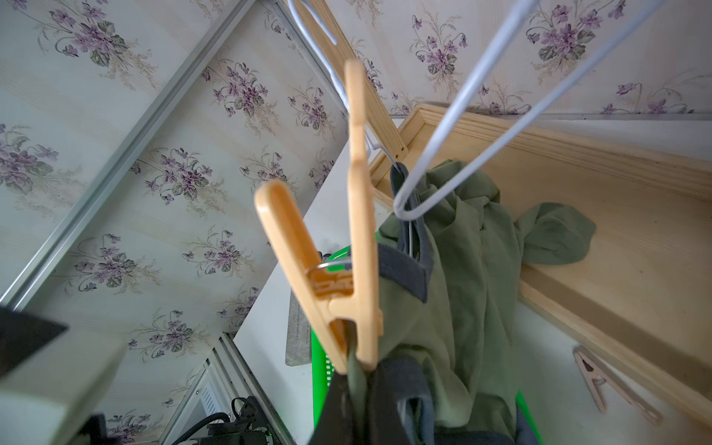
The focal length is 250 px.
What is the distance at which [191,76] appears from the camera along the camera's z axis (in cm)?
49.2

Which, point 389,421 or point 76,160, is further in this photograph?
point 76,160

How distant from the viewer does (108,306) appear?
517mm

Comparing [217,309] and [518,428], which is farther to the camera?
[217,309]

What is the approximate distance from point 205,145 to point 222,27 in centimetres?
22.8

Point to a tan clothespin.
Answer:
[339,292]

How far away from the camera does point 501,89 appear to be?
50.4cm

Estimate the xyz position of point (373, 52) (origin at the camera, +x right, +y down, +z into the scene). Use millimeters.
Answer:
(35, -378, 600)

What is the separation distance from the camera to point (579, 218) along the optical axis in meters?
0.353

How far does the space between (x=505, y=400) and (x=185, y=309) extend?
68.9 cm

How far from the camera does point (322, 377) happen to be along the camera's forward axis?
0.367 meters

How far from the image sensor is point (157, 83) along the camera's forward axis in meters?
0.484

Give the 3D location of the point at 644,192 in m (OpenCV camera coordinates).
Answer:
(0.393, -0.037, 0.343)

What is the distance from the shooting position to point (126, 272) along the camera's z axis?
524 mm

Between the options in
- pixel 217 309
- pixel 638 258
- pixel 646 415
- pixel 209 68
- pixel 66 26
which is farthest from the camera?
pixel 217 309

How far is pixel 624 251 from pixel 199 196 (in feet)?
2.526

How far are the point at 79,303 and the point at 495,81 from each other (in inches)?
36.00

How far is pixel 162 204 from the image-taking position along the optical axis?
539 mm
